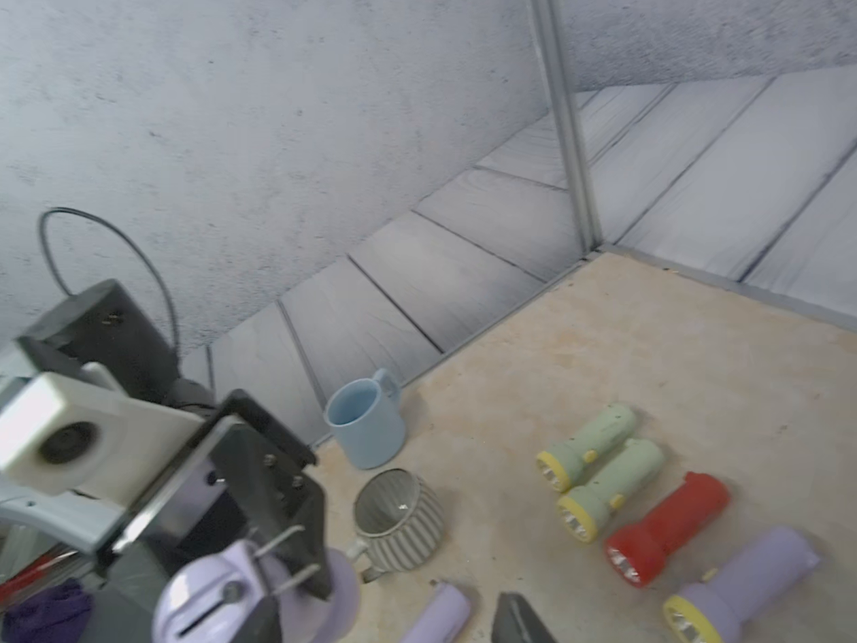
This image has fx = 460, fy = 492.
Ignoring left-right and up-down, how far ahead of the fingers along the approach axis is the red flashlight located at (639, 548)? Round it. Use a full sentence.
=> Along where the gripper points, the separation between its tips and the red flashlight located at (639, 548) is 9in.
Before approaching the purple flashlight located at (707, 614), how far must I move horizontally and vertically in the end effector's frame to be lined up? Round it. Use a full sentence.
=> The in-plane displacement from the gripper axis to the purple flashlight located at (707, 614) amounts to 9in right and 9in down.
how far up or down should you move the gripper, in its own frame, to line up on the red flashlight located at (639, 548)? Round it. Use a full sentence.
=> The up/down move of the end effector in its own frame that lines it up with the red flashlight located at (639, 548) is 10in down.
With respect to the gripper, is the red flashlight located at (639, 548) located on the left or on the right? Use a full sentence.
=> With respect to the fingers, the red flashlight located at (639, 548) is located on the right.
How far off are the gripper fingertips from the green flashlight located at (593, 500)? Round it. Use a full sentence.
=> The green flashlight located at (593, 500) is located 16in from the end effector's fingertips.
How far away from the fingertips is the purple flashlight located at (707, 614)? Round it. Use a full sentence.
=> From the end effector fingertips to the purple flashlight located at (707, 614) it is 15in.
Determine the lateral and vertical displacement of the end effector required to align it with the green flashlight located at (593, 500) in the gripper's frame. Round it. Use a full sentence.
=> To line the gripper up with the green flashlight located at (593, 500) in its own frame, it should move 8in right and 9in down.
